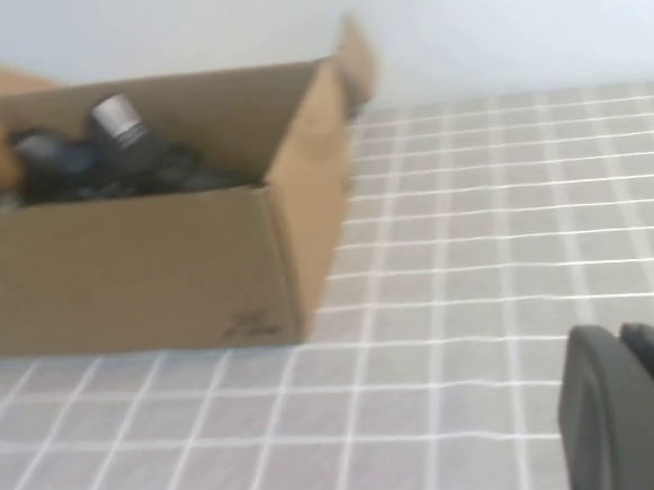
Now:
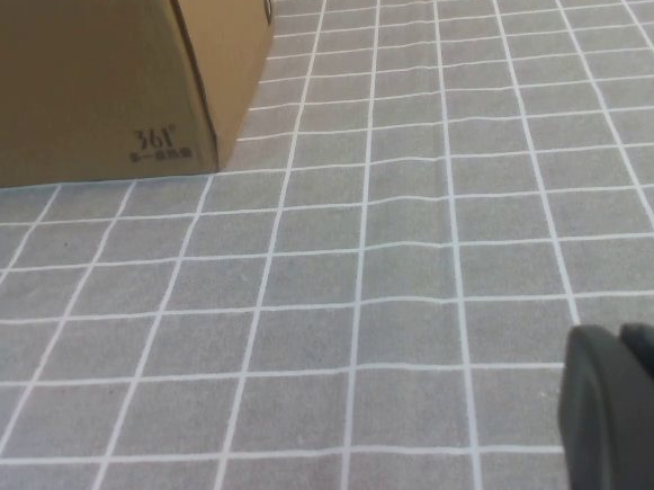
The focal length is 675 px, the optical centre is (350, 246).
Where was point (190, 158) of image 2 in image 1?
[277, 334]
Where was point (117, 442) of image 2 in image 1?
out of view
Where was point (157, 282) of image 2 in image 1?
[248, 463]
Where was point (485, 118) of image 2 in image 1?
[547, 297]
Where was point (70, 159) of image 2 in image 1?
[172, 333]
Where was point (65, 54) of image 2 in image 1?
[176, 254]
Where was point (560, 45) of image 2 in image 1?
[615, 218]
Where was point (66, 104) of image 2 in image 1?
[173, 291]
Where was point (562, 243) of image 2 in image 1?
hidden
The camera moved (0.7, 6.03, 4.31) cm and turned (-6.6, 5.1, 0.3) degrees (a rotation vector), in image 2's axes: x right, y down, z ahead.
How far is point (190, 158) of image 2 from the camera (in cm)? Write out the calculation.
In image 1: (277, 334)
Lens distortion: small
Without the rotation = (277, 334) rotated by (6.6, -5.1, -0.3) degrees = (217, 257)
Parallax in y = 257 - 158 = 99 px
Pixels from centre = 257 - 246 = 11 px
Depth = (focal length * move down - pixels from centre * move ahead) / parallax = (675 * 6.03 - 11 * 4.31) / 99 = (4070.25 - 47.41) / 99 = 4022.84 / 99 = 40.6 cm
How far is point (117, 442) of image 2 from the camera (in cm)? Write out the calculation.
In image 1: out of view, so can't triangulate
Estimated depth: about 27.6 cm
